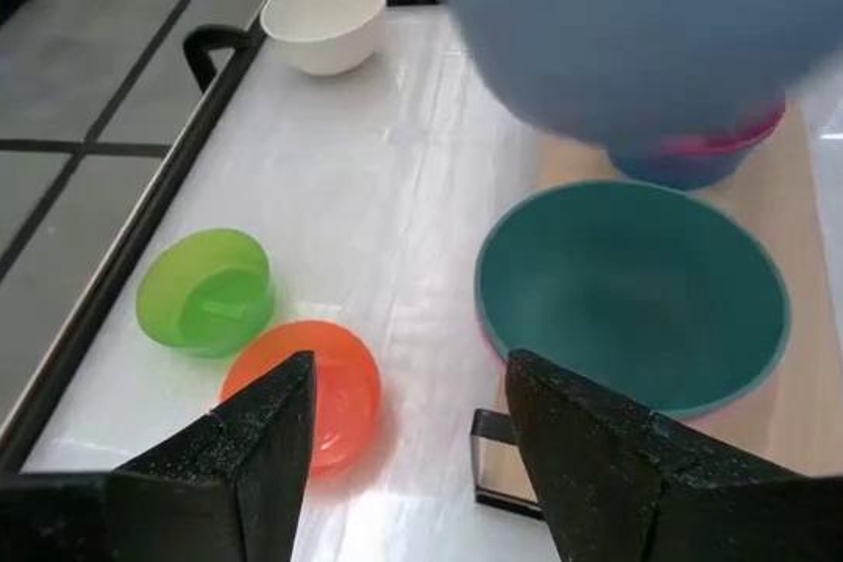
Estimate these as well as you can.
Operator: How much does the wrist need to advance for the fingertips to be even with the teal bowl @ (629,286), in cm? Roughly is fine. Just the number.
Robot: 19
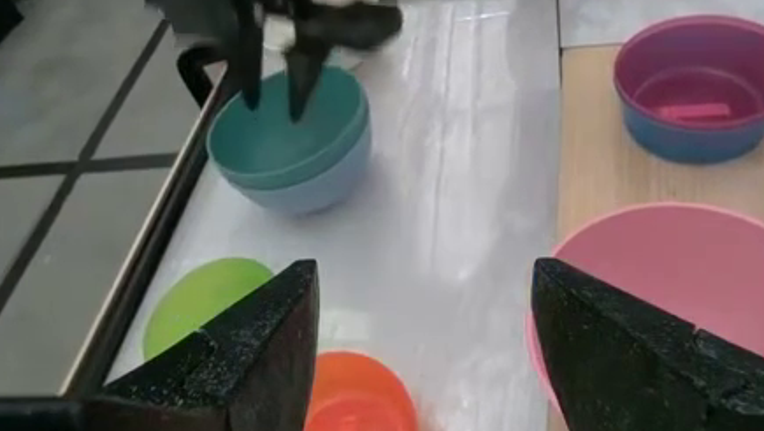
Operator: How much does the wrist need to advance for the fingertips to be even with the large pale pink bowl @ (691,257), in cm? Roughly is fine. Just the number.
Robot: 18
